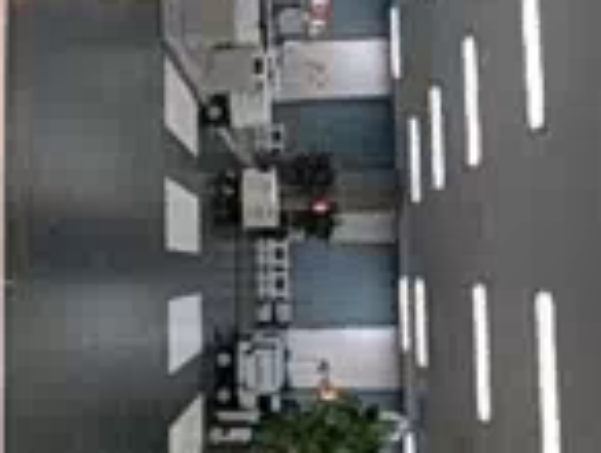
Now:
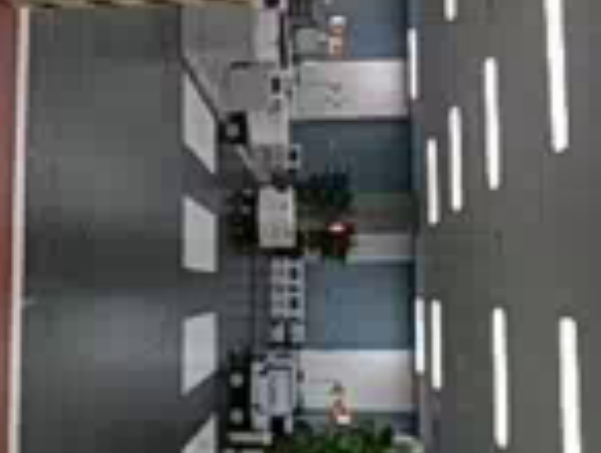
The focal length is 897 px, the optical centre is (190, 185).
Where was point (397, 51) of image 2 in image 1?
[379, 30]
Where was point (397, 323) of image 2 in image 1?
[382, 301]
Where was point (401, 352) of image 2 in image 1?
[386, 329]
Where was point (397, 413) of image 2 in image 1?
[383, 391]
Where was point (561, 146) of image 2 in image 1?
[538, 123]
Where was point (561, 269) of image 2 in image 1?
[539, 246]
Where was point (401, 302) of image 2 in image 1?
[386, 280]
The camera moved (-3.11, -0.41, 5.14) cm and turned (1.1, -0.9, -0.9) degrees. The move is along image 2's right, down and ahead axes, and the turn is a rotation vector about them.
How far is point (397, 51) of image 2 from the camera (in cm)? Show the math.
In image 1: (379, 30)
Lens distortion: small
Corrected for the turn = (379, 30) rotated by (-1.1, 0.9, 0.9) degrees = (395, 50)
Parallax in x = 395 - 397 = -2 px, too small to triangulate
Depth by eye ~ 1432.8 cm
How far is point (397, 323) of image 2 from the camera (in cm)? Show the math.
In image 1: (382, 301)
Lens distortion: small
Corrected for the turn = (382, 301) rotated by (-1.1, 0.9, 0.9) degrees = (395, 322)
Parallax in x = 395 - 397 = -2 px, too small to triangulate
Depth by eye ~ 1511.2 cm
